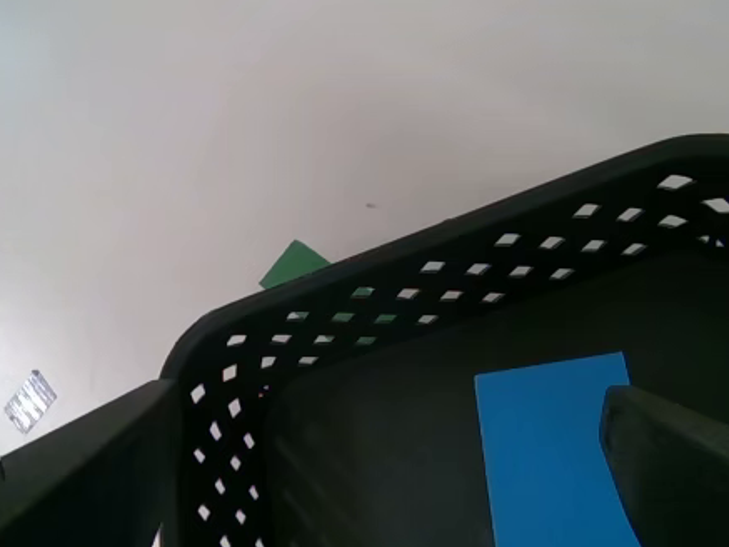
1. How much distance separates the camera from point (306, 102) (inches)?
It's 12.0 inches away.
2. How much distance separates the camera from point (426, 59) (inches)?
It's 11.3 inches away.
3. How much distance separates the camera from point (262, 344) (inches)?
It's 8.7 inches away.
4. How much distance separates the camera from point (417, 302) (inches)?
It's 8.6 inches away.
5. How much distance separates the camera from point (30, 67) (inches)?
It's 16.1 inches away.
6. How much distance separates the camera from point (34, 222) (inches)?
It's 13.6 inches away.
